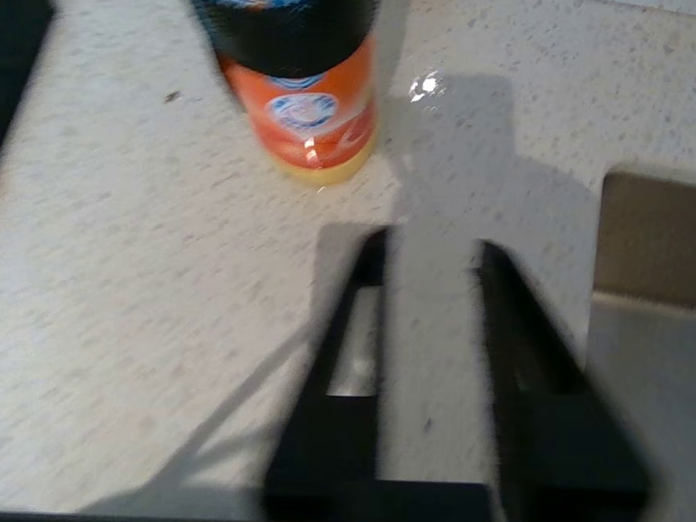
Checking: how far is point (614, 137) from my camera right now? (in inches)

9 inches

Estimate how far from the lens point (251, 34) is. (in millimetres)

124 millimetres

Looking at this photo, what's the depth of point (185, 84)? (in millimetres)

246 millimetres

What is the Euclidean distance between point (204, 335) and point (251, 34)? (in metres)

0.13 metres

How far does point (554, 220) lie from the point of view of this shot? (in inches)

9 inches

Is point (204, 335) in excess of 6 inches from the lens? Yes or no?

yes

